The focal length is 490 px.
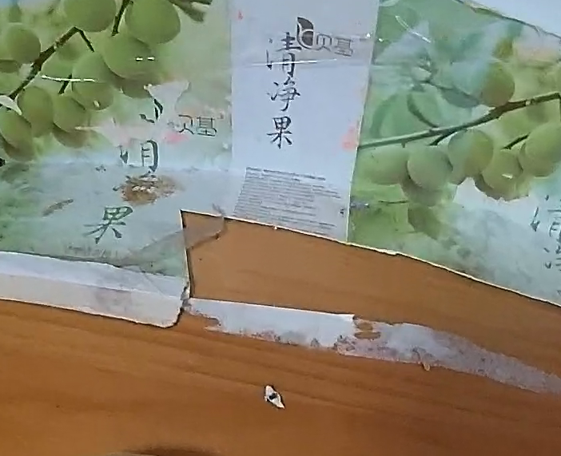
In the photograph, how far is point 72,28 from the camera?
0.204 metres

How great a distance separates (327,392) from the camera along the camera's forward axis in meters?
0.154

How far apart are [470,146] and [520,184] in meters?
0.033

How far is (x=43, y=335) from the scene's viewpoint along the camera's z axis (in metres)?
0.161

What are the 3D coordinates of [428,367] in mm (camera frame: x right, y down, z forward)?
(54, 47, 167)

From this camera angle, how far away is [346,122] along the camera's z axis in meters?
0.222

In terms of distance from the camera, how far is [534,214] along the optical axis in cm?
23.1

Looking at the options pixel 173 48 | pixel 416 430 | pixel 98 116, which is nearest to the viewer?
pixel 416 430

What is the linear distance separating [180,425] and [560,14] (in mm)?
218

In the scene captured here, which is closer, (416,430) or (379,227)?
(416,430)

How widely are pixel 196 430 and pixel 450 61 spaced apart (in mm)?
176

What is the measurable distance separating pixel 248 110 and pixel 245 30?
39 mm

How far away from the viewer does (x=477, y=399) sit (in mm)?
158

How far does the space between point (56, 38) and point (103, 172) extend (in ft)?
0.246

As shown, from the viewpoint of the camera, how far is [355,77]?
20.8cm

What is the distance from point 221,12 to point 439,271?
0.467 feet

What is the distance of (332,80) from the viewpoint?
0.210 m

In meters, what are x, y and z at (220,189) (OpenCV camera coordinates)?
(-0.028, -0.018, 0.234)

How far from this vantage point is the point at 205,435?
0.452 feet

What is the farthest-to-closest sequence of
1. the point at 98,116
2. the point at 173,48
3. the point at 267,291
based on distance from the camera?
the point at 98,116
the point at 173,48
the point at 267,291

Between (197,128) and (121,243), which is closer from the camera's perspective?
(121,243)

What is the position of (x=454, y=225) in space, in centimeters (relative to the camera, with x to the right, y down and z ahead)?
(8.4, -0.5, 23.0)

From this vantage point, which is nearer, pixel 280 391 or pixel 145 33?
pixel 280 391
